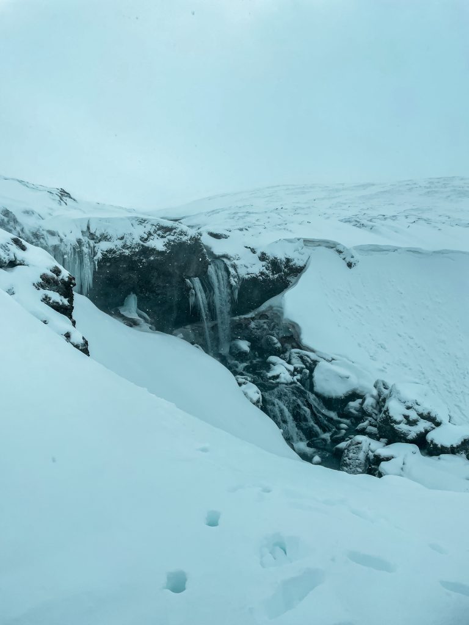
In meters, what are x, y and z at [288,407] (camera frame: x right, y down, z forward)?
(1.62, 2.85, 12.48)

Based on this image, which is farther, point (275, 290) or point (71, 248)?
point (275, 290)

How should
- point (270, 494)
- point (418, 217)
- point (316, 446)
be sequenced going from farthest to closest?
point (418, 217), point (316, 446), point (270, 494)

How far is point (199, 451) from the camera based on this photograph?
3852 millimetres

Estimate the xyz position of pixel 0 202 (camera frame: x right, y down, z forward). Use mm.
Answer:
(-7073, -3319, 12617)

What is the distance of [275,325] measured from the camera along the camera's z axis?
47.1ft

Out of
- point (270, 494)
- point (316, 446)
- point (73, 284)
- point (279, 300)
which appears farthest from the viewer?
point (279, 300)

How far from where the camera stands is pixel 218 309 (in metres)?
15.2

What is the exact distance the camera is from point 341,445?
11.1 meters

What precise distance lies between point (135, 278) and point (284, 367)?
5673 mm

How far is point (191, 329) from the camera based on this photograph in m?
15.1

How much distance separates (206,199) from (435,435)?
25235 millimetres

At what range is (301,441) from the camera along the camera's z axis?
12031mm

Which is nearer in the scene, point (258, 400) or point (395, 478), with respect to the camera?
point (395, 478)

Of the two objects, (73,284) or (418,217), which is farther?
(418,217)

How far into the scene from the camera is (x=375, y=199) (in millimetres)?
28312

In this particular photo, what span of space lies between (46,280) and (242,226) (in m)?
12.4

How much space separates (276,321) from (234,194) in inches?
830

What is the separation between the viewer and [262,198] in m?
30.4

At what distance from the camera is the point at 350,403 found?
1218 cm

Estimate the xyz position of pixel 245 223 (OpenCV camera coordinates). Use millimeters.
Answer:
(587, -4615, 21641)

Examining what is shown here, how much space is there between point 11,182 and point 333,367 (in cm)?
1318

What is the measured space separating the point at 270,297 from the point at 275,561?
510 inches
